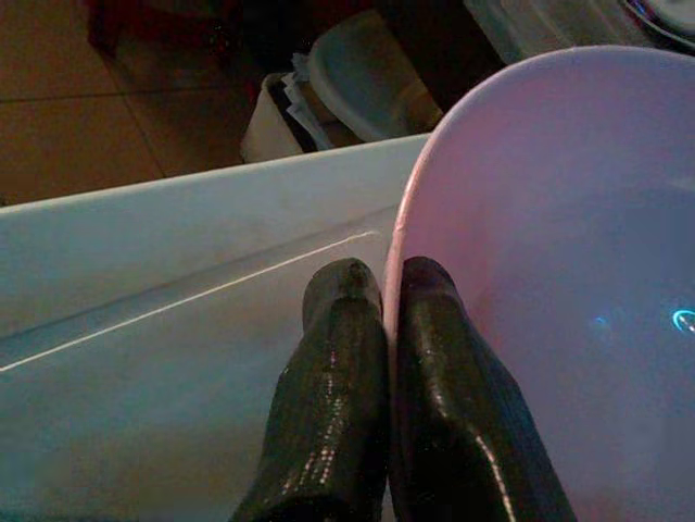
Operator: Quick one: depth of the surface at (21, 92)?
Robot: 80.2 cm or so.
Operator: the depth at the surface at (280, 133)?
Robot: Somewhere near 83.0 cm.
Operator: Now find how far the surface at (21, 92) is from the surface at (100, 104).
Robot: About 12.7 cm apart.
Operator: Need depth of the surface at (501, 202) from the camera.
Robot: About 12.4 cm.
